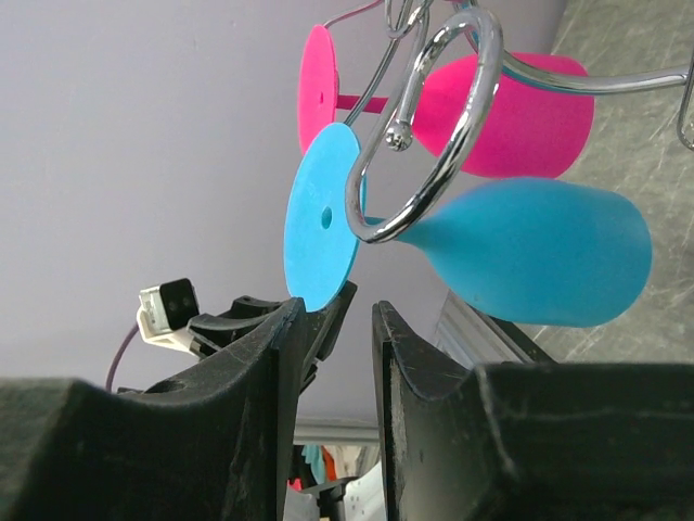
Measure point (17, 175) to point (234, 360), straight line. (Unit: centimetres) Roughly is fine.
Best guess: 60 cm.
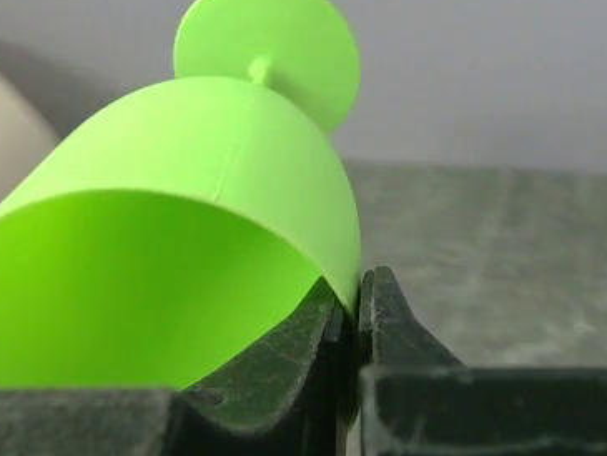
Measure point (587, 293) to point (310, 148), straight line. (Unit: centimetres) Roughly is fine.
Best guess: 59 cm.
